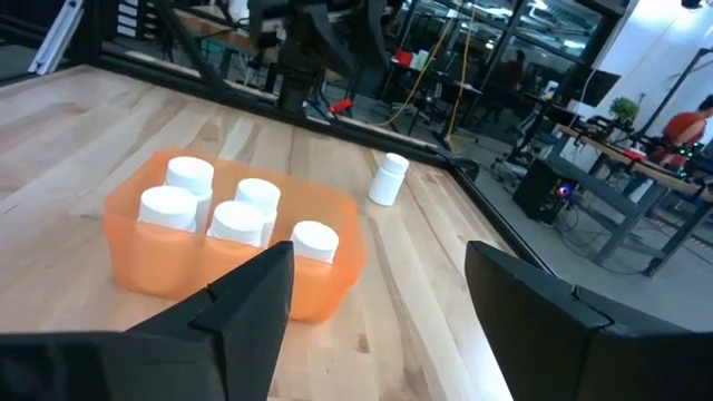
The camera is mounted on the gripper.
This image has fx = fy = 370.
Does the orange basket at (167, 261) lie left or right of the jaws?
left
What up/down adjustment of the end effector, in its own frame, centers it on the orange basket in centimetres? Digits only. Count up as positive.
-6.8
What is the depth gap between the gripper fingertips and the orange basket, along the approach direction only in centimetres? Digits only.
11.7
